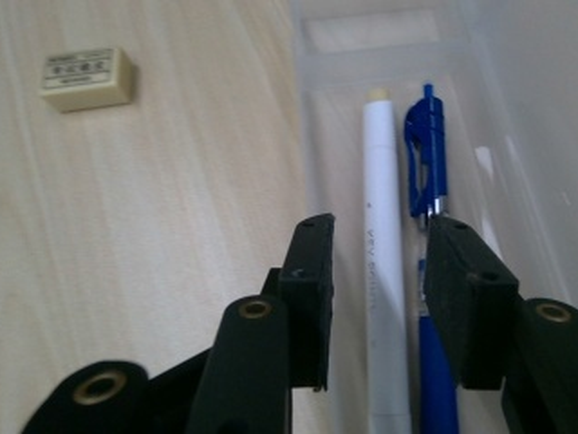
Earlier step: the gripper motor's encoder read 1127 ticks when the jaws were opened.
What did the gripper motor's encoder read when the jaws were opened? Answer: The encoder read 1127 ticks.
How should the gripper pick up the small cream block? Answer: Close the jaws gently on two opposite sides of the block and lift it straight up.
The eraser near (85, 78) width (inches)? Number only. Answer: 0.9
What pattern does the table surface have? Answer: A pale wood grain
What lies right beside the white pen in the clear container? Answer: A blue pen with a clip lies right beside the white pen.
